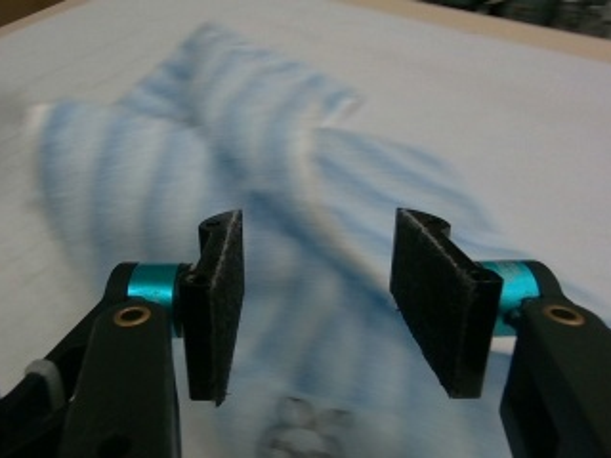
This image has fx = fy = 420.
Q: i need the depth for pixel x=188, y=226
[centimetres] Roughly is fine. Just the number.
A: 21
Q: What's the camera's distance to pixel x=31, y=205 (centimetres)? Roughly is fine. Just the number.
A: 23
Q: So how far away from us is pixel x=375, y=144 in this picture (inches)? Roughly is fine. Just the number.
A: 10
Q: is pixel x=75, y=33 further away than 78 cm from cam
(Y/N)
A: N
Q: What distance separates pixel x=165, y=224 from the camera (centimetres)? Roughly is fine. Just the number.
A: 21
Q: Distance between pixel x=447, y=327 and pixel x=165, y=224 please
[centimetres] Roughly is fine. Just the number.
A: 17
